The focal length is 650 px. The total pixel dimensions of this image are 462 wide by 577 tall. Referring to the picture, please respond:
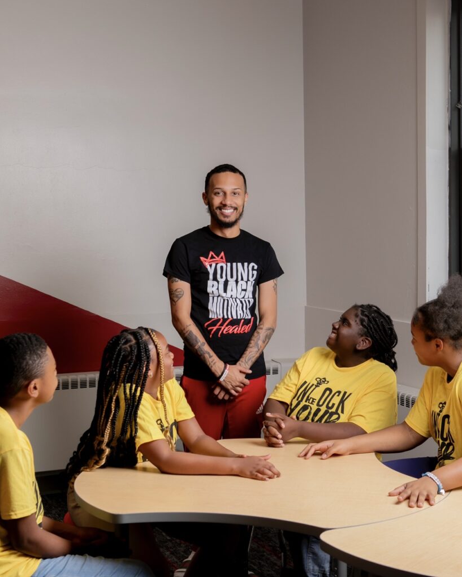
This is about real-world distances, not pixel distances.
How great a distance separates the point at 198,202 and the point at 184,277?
126 centimetres

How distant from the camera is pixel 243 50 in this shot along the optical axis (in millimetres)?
4015

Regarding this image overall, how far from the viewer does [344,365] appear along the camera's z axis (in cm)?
253

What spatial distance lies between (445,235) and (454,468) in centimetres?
161

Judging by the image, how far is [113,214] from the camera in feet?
12.5

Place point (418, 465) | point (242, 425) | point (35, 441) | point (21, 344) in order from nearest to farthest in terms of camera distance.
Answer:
point (21, 344), point (418, 465), point (242, 425), point (35, 441)

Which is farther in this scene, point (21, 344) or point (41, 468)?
point (41, 468)

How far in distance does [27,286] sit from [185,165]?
3.79 feet

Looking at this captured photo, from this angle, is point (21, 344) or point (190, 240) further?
point (190, 240)

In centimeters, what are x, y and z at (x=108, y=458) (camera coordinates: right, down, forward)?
(-37, 51, 196)

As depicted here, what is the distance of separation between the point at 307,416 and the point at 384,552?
1094 mm

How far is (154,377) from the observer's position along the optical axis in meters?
2.02

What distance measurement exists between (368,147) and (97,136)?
1530mm

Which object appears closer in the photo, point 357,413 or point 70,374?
point 357,413

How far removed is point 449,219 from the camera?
3.11 m

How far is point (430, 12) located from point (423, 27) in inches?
2.9

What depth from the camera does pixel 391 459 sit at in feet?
10.8

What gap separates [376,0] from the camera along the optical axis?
11.1ft

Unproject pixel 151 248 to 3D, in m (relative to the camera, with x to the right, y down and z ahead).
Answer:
(-0.47, -0.24, 3.88)

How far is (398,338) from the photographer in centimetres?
326

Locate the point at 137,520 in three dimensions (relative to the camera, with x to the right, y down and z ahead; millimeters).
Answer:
(-227, 565, 1588)

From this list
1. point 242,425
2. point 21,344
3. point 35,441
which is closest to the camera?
point 21,344

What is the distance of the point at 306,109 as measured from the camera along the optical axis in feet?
13.5
